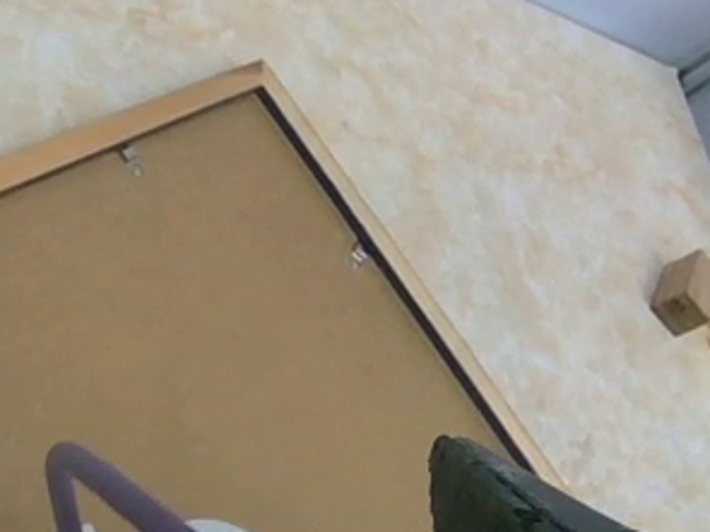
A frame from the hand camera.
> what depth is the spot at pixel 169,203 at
~536 millimeters
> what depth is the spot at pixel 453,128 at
~754 millimeters
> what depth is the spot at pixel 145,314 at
~493 millimeters
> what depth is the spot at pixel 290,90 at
~651 millimeters
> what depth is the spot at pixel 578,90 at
~906 millimeters
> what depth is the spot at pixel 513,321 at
~694 millimeters
